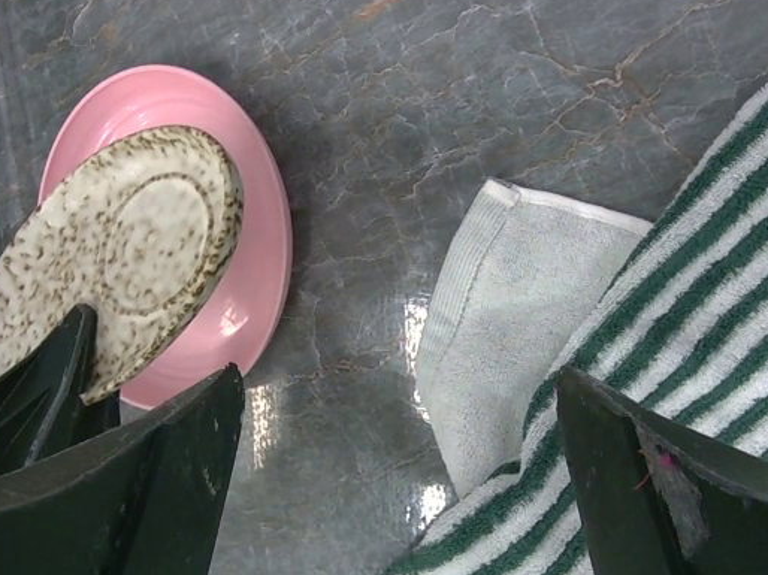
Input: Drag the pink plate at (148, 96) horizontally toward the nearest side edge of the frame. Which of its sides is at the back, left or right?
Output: right
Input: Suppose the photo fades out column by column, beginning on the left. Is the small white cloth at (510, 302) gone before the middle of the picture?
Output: no
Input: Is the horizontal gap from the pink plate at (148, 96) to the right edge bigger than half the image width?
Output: yes
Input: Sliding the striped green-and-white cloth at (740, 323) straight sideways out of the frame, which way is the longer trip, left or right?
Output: left
